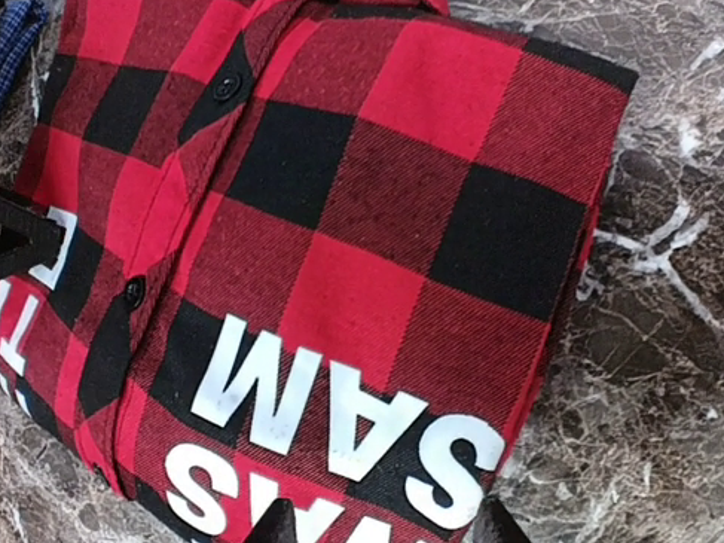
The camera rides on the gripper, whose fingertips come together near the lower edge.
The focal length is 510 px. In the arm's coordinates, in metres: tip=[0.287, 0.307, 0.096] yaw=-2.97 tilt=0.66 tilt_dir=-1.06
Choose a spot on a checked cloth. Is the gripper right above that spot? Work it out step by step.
Checked cloth: pixel (323, 189)
Spot straight below the gripper: (433, 460)
Gap right in the image ≈ -0.033 m
Gap up in the image ≈ 0.086 m
Image right, in the arm's axes = (cos(yaw), sin(yaw)) = (cos(-2.97), sin(-2.97)) = (-0.985, -0.171)
Image up, in the arm's axes = (-sin(yaw), cos(yaw)) = (0.171, -0.985)
Move = gap right × image right + gap up × image up = -0.033 × (-0.985, -0.171) + 0.086 × (0.171, -0.985) = (0.047, -0.079) m
New position = tip + move = (0.287, 0.307) + (0.047, -0.079) = (0.334, 0.228) m
Length of the move = √(0.047² + (-0.079)²) = 0.092 m
Lined up (within 0.02 m)? 0.092 ≥ 0.02, so no
